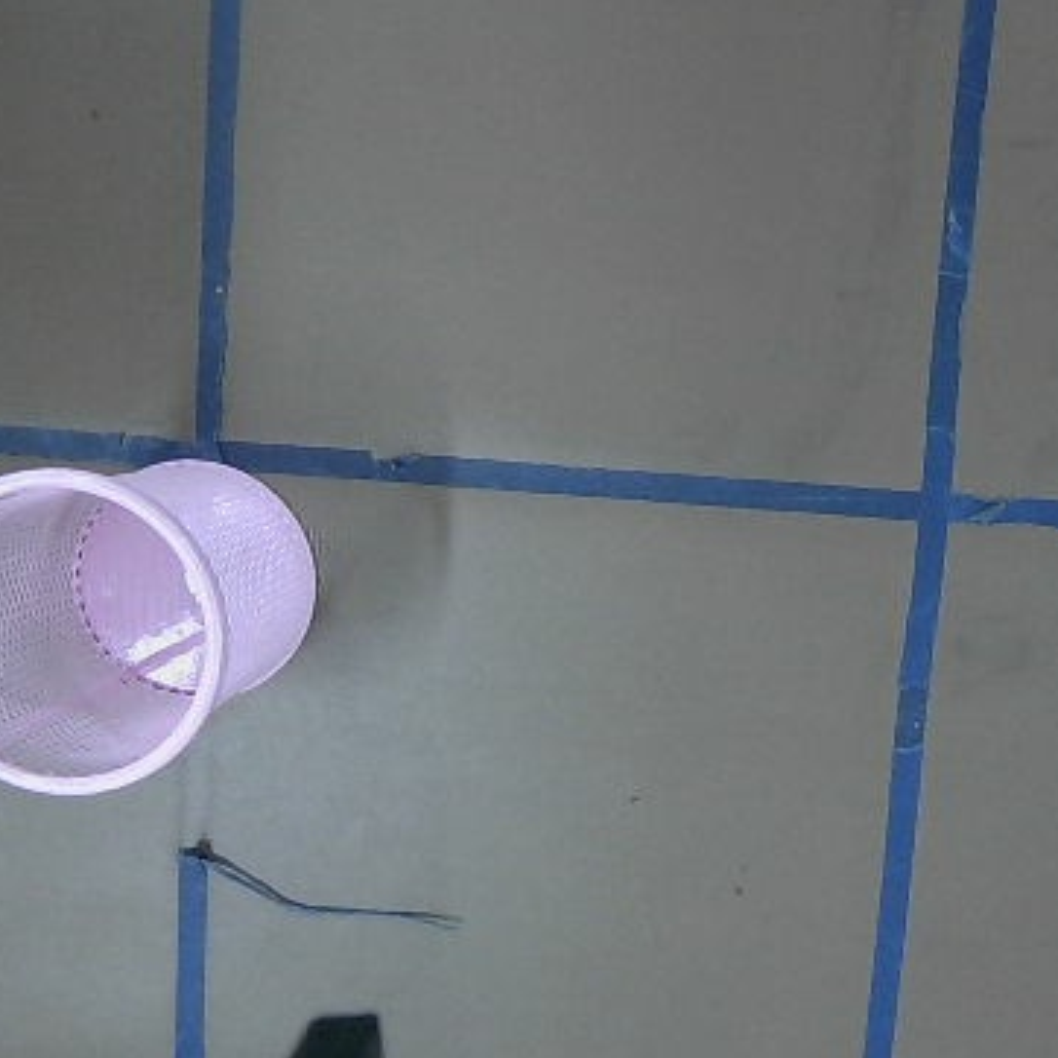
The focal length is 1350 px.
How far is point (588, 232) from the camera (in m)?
0.445
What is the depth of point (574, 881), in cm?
47.5
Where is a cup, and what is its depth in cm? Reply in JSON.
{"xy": [97, 623], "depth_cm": 45.7}
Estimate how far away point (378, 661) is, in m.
0.465
